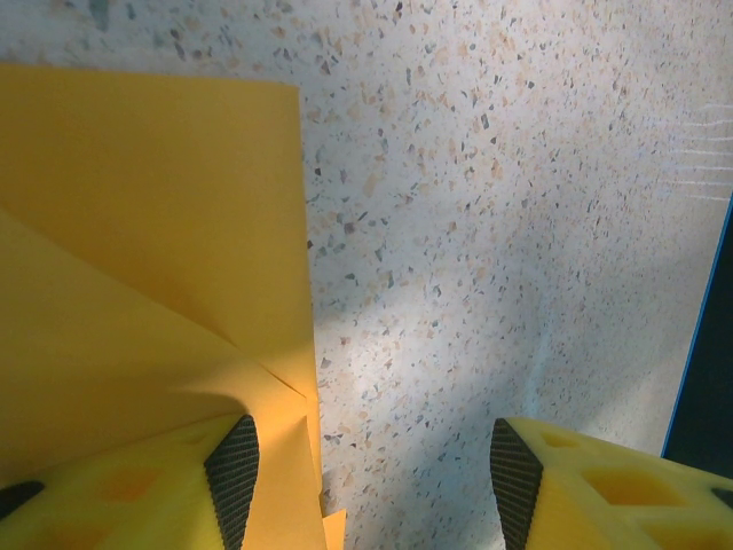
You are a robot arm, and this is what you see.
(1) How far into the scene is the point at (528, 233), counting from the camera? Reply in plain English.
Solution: 17 cm from the camera.
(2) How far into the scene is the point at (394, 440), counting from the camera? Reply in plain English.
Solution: 14 cm from the camera.
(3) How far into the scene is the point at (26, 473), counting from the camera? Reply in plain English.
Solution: 7 cm from the camera.
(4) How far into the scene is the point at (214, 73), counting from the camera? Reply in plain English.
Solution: 7 cm from the camera.
